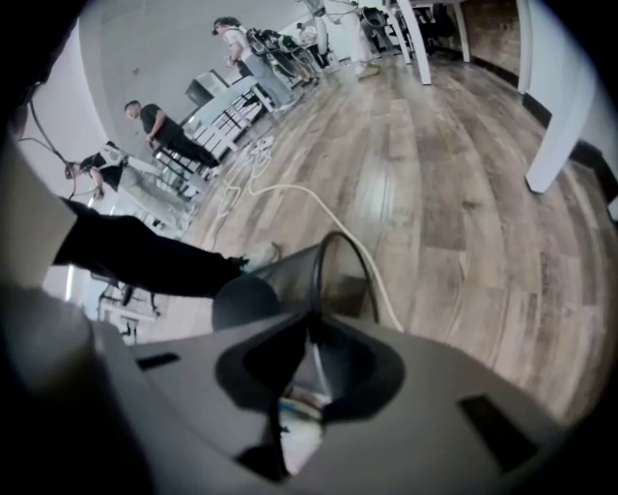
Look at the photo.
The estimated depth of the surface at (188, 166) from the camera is 191 centimetres.
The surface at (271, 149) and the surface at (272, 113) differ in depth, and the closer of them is the surface at (271, 149).
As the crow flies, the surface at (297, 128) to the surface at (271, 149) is 26 centimetres.
